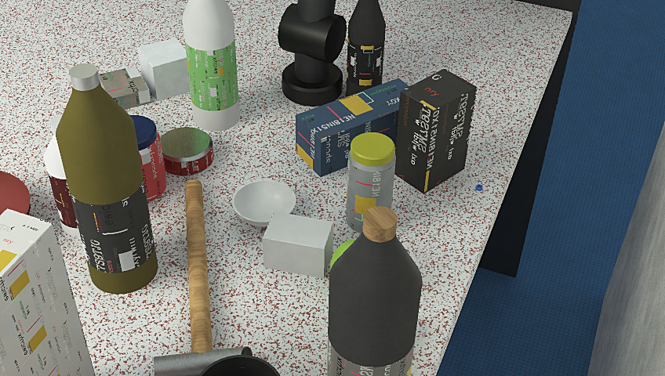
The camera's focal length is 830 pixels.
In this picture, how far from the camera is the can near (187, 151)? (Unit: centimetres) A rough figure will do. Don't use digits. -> One hundred twenty-four centimetres
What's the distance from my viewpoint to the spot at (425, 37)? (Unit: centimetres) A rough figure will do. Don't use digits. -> One hundred fifty-seven centimetres
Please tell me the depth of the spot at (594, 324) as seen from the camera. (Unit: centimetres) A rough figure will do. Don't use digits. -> Two hundred five centimetres
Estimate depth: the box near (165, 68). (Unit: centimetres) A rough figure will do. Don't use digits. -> One hundred thirty-seven centimetres
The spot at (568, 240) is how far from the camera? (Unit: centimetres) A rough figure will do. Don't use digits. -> Two hundred twenty-seven centimetres
